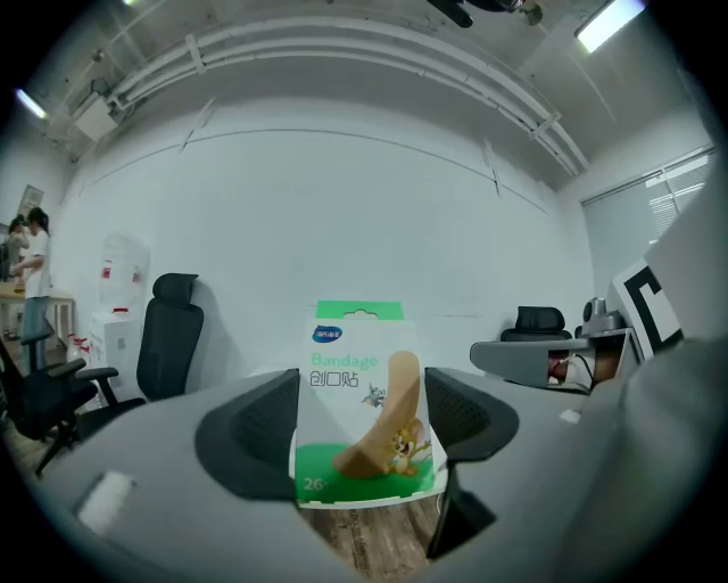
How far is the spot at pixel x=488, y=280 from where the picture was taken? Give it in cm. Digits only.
97.9
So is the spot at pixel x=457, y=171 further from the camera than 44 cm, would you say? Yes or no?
Yes
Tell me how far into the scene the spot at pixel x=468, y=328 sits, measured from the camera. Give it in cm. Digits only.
92.4
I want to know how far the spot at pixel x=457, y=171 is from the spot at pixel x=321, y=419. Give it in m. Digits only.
1.505
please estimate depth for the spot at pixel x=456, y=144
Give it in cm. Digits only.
106.1
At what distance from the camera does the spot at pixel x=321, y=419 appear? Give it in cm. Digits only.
7.0
